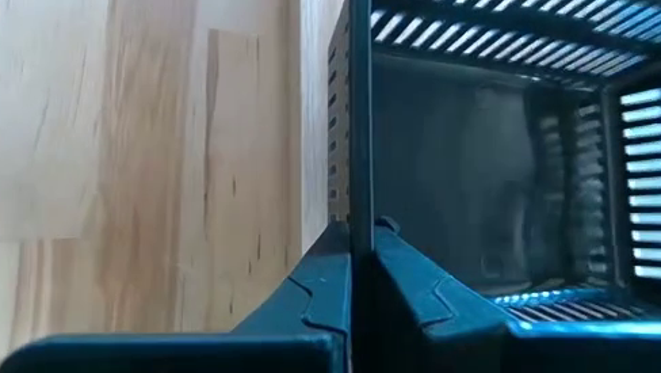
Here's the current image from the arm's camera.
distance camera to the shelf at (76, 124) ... 0.178 m
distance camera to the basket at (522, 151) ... 0.225 m
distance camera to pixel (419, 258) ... 0.086 m
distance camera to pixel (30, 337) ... 0.168 m
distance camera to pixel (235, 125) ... 0.206 m
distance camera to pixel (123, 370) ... 0.035 m
